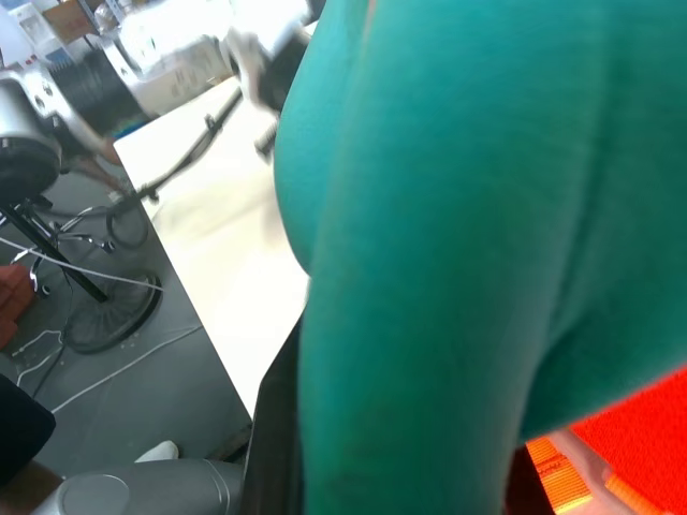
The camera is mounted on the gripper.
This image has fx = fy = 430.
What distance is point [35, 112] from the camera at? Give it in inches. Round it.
That's 11 inches.
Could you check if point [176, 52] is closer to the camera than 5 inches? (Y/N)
N
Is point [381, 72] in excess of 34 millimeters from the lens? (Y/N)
Y
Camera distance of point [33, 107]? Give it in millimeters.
288 millimeters from the camera.
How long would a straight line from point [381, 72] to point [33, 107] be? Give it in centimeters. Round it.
About 32 centimeters apart.
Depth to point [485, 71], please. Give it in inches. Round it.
That's 2 inches.
